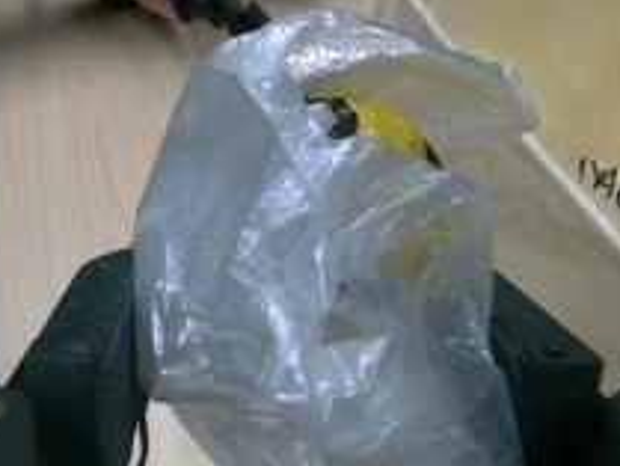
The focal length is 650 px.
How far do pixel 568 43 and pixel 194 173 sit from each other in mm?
234

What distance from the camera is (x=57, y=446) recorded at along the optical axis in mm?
70

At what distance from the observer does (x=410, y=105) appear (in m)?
0.099

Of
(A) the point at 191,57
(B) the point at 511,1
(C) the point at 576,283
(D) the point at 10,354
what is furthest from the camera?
(A) the point at 191,57

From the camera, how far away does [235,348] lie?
0.077m

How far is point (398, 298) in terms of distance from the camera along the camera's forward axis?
78 mm

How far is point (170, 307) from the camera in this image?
0.080 meters

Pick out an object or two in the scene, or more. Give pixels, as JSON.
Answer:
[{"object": "crumpled clear plastic bag", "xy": [339, 301]}]

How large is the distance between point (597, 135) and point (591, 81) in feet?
0.113

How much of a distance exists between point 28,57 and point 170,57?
9.6cm

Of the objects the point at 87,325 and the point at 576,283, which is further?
the point at 576,283

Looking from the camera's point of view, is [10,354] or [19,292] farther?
[19,292]

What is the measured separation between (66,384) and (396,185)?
0.045 meters

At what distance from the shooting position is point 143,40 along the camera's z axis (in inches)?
16.52

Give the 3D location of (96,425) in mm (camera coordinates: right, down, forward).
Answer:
(-24, 22, 70)

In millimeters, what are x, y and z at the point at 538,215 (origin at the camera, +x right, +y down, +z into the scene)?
(52, -4, 159)

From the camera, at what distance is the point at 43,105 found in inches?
14.97

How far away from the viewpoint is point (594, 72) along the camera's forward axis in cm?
29.5
